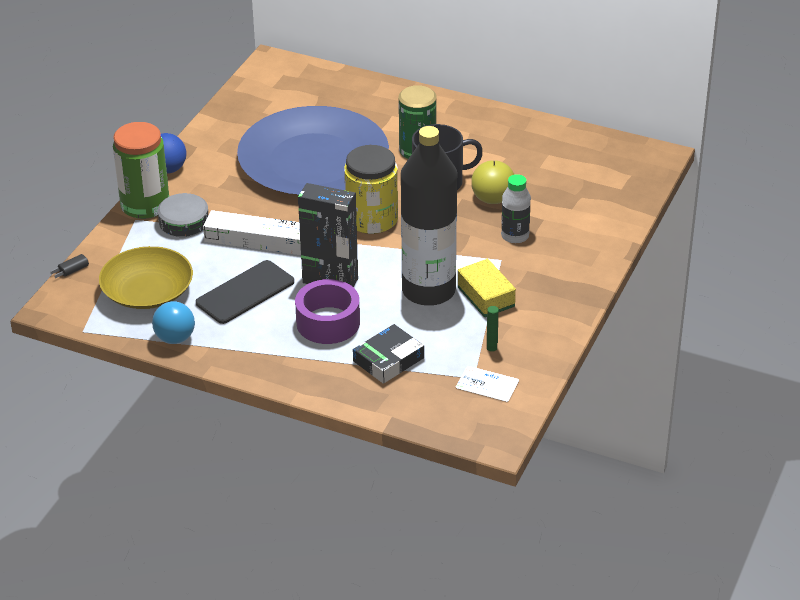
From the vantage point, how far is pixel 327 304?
308.8 cm

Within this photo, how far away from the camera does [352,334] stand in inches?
119.53

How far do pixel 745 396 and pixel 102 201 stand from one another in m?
1.62

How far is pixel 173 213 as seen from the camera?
322.6 centimetres

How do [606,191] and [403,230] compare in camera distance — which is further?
[606,191]

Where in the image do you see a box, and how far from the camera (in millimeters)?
(388, 353), 2965 millimeters

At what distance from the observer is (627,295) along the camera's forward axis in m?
3.69

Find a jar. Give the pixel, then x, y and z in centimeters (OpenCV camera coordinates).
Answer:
[373, 187], at (-4.4, -18.6, 316.7)

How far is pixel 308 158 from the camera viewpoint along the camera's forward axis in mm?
3396

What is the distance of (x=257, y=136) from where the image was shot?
342.6 centimetres

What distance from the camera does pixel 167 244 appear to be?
3.22 meters

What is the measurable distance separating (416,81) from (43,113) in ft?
5.45

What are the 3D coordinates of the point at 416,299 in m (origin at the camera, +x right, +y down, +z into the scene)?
(0.027, -0.001, 3.091)

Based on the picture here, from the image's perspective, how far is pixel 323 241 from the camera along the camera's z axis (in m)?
3.06

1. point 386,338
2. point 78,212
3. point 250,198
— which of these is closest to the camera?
point 386,338

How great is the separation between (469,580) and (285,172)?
2.994ft

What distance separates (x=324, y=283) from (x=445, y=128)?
425mm

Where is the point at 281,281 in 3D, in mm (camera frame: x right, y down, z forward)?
(-193, -30, 3130)

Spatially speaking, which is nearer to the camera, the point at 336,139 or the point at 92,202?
the point at 336,139
